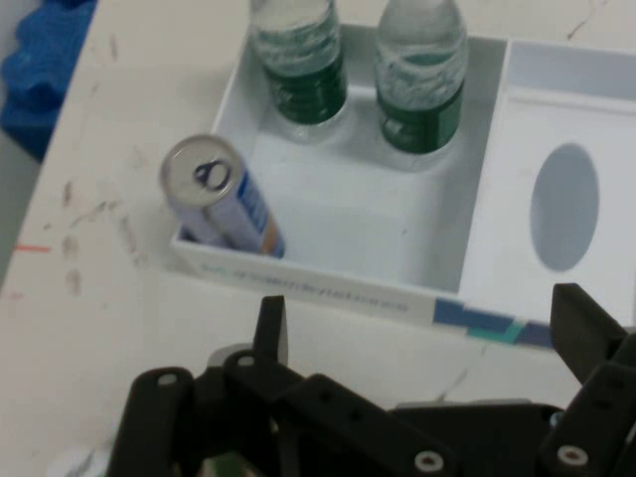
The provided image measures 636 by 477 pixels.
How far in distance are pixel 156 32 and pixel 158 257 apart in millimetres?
235

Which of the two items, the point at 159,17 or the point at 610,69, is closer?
the point at 610,69

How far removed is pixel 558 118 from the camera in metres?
0.401

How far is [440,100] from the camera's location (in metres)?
0.394

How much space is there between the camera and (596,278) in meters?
0.362

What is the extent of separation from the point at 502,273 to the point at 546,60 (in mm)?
171

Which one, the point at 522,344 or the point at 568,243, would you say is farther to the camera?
the point at 522,344

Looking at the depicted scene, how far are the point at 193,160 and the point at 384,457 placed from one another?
290 mm

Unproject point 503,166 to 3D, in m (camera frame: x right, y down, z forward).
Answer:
(0.121, -0.047, 0.395)

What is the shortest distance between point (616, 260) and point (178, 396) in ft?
1.049

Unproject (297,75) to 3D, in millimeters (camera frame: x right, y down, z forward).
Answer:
(-15, -113, 418)

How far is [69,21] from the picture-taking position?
0.677 m

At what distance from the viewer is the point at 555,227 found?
377mm

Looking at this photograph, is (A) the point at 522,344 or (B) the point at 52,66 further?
(B) the point at 52,66

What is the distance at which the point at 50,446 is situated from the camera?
1.464 ft

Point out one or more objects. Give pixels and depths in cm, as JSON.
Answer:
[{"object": "box", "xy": [453, 249], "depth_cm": 45.5}, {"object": "can", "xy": [219, 205], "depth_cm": 35.2}]

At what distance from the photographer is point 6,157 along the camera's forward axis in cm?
72.2

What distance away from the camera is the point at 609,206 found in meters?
0.376
